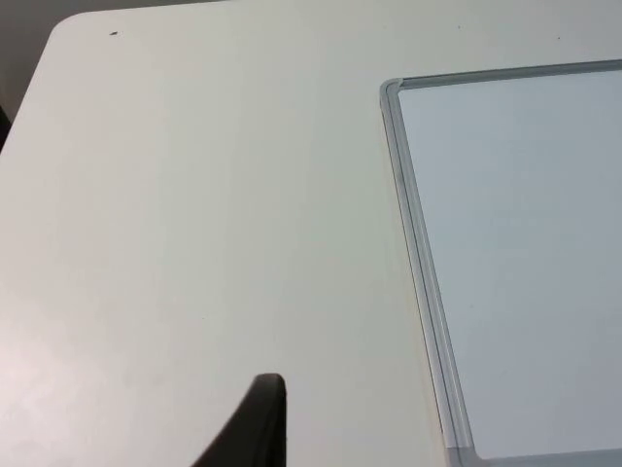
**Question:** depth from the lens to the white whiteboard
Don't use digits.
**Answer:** fifty-one centimetres

